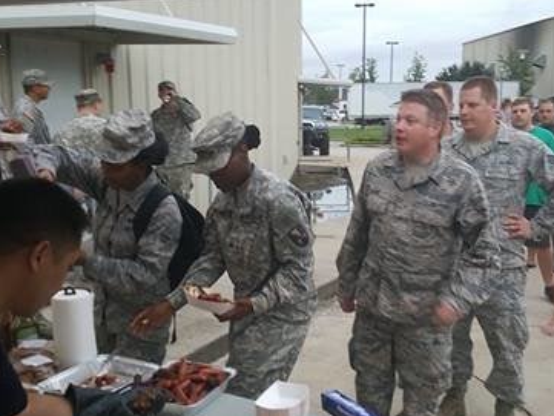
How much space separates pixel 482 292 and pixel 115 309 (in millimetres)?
1591

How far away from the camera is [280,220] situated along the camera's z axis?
2689mm

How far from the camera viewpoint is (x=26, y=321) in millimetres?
2999

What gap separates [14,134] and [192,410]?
9.50ft

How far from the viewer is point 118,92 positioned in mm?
7515

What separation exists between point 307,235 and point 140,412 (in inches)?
41.2

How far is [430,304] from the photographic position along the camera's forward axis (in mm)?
2916

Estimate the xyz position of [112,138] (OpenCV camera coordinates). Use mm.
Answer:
(-639, -269, 2718)

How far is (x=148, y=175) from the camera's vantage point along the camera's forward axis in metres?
2.86

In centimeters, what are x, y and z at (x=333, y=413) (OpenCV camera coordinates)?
(18, 64, 210)

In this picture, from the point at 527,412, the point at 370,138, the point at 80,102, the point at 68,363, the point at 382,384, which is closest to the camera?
the point at 68,363

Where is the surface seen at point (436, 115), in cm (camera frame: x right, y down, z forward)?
(69, -40, 293)

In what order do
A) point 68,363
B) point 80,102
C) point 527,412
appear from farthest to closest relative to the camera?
point 80,102 > point 527,412 > point 68,363

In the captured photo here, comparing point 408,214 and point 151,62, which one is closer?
point 408,214

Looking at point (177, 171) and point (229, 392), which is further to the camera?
point (177, 171)

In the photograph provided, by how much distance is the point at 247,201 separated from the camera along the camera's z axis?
2.73m

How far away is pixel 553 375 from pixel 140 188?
339 centimetres

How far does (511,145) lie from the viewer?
3793 millimetres

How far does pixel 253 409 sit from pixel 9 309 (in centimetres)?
97

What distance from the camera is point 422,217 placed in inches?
115

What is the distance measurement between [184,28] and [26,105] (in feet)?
5.90

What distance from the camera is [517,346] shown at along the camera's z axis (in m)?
3.66

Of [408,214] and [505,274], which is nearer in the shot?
[408,214]
